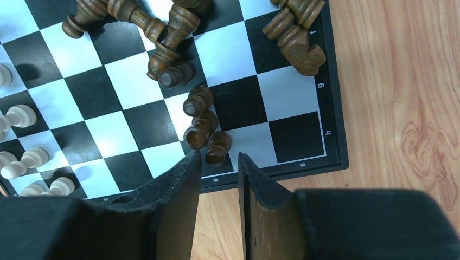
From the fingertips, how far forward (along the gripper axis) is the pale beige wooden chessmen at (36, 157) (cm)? The pale beige wooden chessmen at (36, 157): 1.4 centimeters.
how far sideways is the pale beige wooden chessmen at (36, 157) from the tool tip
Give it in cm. Close to 14.1 centimeters to the left.
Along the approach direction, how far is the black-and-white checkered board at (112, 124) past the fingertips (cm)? Roughly 2.7 centimeters.
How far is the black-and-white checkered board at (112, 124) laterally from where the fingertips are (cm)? Should be 7.7 centimeters to the left.
